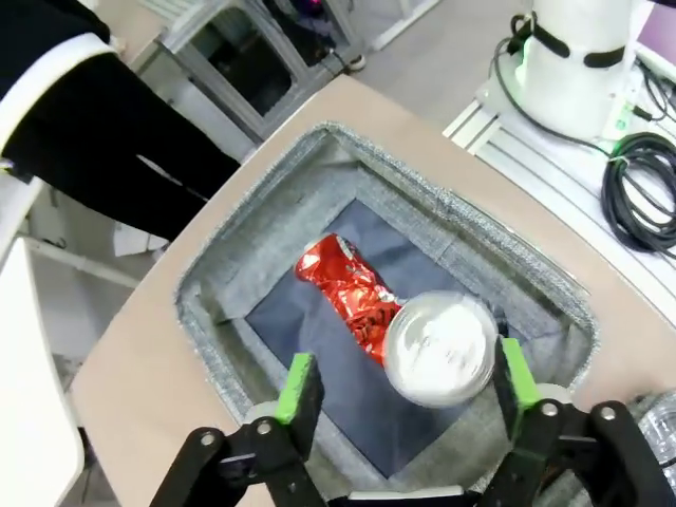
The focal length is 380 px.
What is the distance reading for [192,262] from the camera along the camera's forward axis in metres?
0.33

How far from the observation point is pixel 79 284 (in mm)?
1894

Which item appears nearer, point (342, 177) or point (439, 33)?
point (342, 177)

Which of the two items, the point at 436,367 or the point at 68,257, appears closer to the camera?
the point at 436,367

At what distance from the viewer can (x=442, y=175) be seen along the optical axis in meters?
0.35

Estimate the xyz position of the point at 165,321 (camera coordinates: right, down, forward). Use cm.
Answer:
(-20.6, 7.4, 42.1)

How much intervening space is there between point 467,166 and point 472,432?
0.24 m

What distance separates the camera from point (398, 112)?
0.39 meters

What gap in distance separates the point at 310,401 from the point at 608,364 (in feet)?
0.85

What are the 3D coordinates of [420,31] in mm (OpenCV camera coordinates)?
(391, -1079, 1562)

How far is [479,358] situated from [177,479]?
0.435 feet

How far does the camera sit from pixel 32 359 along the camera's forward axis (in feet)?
1.79

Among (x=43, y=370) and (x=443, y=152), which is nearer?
(x=443, y=152)

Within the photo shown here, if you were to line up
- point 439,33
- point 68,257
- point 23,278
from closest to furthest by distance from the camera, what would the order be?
point 23,278, point 68,257, point 439,33

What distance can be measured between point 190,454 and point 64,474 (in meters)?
0.63

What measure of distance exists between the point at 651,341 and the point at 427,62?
5.148 ft

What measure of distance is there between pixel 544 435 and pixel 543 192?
439mm

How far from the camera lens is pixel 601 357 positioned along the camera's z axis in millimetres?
251

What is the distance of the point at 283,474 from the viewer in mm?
81

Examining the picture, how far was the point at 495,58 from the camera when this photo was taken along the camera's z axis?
504mm

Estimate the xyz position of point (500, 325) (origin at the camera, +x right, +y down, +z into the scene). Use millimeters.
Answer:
(129, 53, 283)

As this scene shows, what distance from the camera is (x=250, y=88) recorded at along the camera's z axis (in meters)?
1.50

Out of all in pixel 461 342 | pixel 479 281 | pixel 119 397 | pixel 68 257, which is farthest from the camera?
pixel 68 257
